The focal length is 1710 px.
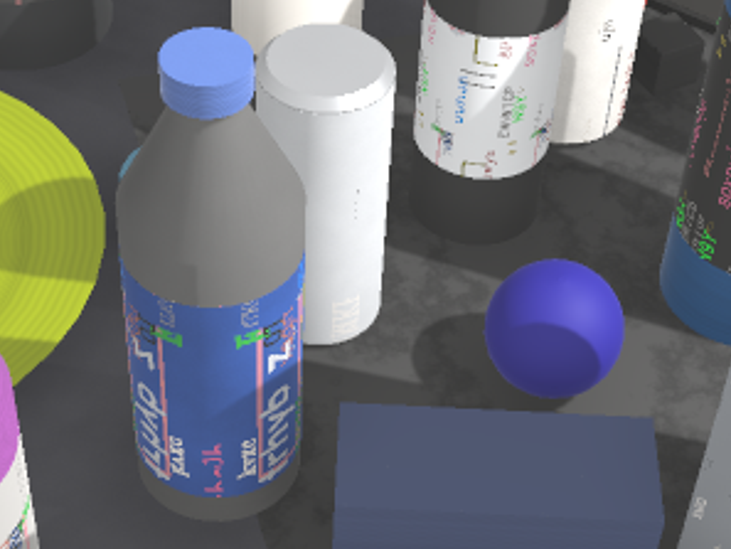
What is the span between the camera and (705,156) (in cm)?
69.0

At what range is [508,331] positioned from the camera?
67.9 cm

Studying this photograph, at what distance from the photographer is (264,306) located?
0.583 metres

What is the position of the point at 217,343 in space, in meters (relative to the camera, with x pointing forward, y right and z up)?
(0.587, -0.051, -0.024)

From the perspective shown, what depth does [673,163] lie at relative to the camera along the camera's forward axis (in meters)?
0.819

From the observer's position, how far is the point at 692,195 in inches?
27.85

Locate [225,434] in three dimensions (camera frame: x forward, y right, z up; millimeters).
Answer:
(622, -51, -58)

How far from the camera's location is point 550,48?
27.82 inches

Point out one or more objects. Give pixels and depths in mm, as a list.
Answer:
- ball [555,328]: 671 mm
- can [338,163]: 650 mm

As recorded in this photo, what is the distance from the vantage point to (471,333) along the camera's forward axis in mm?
734

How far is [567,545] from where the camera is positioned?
2.021ft
